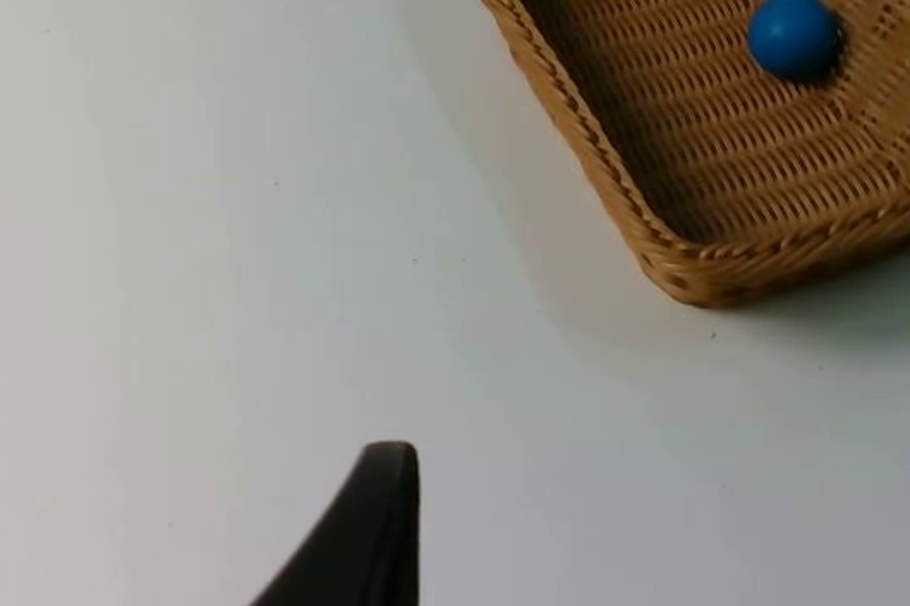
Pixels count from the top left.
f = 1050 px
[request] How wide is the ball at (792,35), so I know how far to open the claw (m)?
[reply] Approx. 0.053 metres
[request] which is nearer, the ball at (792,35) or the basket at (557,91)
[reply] The basket
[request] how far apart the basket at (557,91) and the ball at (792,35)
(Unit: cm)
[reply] Approx. 15.5 centimetres
